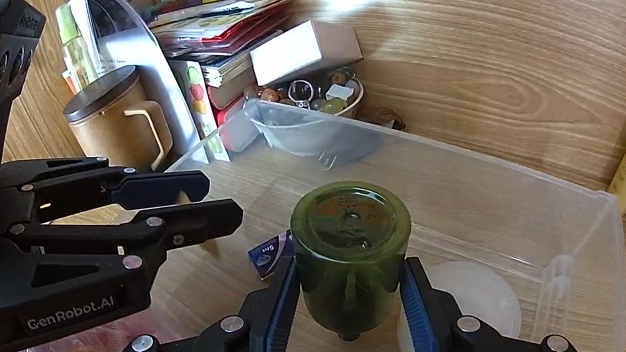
Could a parallel gripper set to 2 in close around the dark green bottle at column 350, row 254?
Options: Yes | No
Yes
Which one is less deep in the scene, the dark green bottle at column 350, row 254 or the white round lid at column 466, row 298?
Options: the white round lid | the dark green bottle
the dark green bottle
